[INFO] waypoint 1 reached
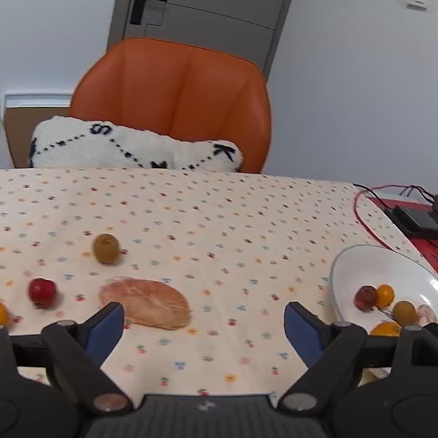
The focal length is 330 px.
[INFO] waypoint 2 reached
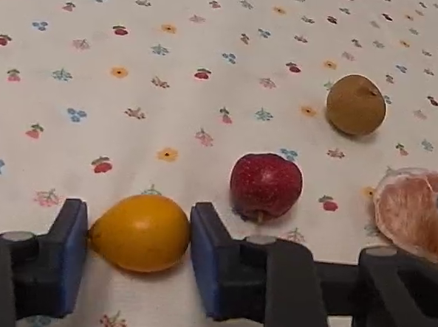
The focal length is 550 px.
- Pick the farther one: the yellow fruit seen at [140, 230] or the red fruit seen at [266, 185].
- the red fruit
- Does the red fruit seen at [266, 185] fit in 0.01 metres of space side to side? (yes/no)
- no
